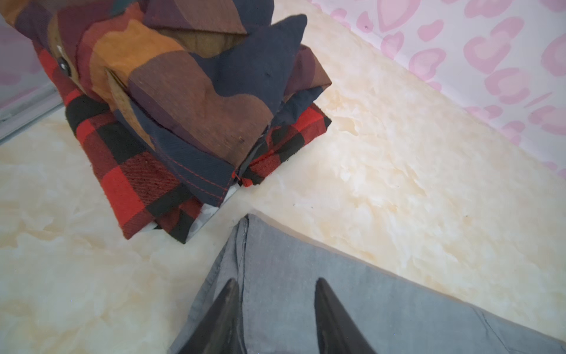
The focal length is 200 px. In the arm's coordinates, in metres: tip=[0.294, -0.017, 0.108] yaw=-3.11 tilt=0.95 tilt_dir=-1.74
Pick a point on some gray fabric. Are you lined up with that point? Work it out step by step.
Gray fabric: at (407, 320)
Going straight down, the gripper lands at: (248, 287)
Offset right in the picture ~ 0.171 m
Offset up in the picture ~ -0.031 m
Picture right, in the arm's axes = (cos(yaw), sin(yaw)) = (cos(-3.11), sin(-3.11)) = (-1.000, -0.032)
Picture up, in the arm's axes = (-sin(yaw), cos(yaw)) = (0.032, -1.000)
Move = offset right * picture right + offset up * picture up = 0.171 * (-1.000, -0.032) + (-0.031) * (0.032, -1.000) = (-0.172, 0.026) m
Target = tip + move = (0.294, -0.017) + (-0.172, 0.026) = (0.122, 0.009) m
Distance to move = sqrt((-0.172)**2 + 0.026**2) = 0.174 m
Lined up (within 0.02 m)? 0.174 >= 0.02, so no
